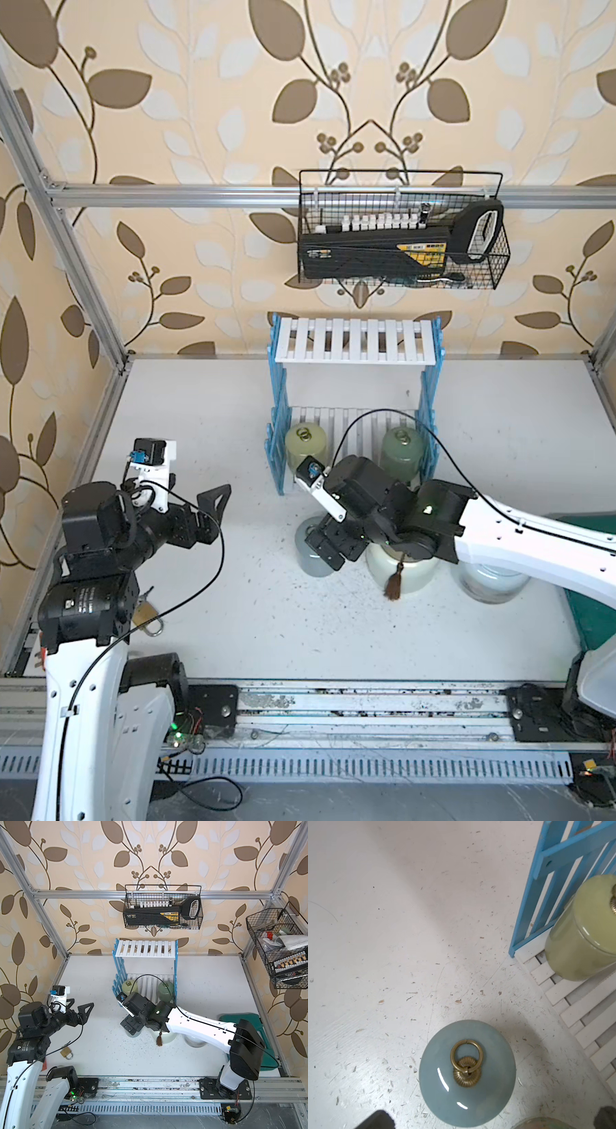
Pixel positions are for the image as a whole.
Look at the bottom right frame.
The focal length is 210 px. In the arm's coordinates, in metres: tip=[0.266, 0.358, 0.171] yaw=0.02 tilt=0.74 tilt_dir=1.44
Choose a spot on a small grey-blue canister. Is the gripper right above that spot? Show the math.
Small grey-blue canister: pixel (467, 1076)
Where the gripper would land: (480, 1098)
Offset right in the picture ≈ -0.011 m
Offset up in the picture ≈ 0.015 m
Picture right, in the arm's axes = (cos(yaw), sin(yaw)) = (cos(0.02), sin(0.02)) = (1.000, 0.020)
Picture up, in the arm's axes = (-sin(yaw), cos(yaw)) = (-0.020, 1.000)
Move = offset right × picture right + offset up × picture up = -0.011 × (1.000, 0.020) + 0.015 × (-0.020, 1.000) = (-0.011, 0.015) m
Target = tip + move = (0.266, 0.358) + (-0.011, 0.015) = (0.255, 0.373) m
Distance to move = √((-0.011)² + 0.015²) = 0.019 m
Lined up (within 0.02 m)? 0.019 < 0.02, so yes
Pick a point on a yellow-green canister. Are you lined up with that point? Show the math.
Yellow-green canister: pixel (598, 927)
Where the gripper would land: (480, 1098)
Offset right in the picture ≈ 0.102 m
Offset up in the picture ≈ 0.136 m
Picture right, in the arm's axes = (cos(yaw), sin(yaw)) = (cos(0.02), sin(0.02)) = (1.000, 0.020)
Picture up, in the arm's axes = (-sin(yaw), cos(yaw)) = (-0.020, 1.000)
Move = offset right × picture right + offset up × picture up = 0.102 × (1.000, 0.020) + 0.136 × (-0.020, 1.000) = (0.099, 0.138) m
Target = tip + move = (0.266, 0.358) + (0.099, 0.138) = (0.365, 0.496) m
Distance to move = √(0.099² + 0.138²) = 0.170 m
Lined up (within 0.02 m)? 0.170 ≥ 0.02, so no
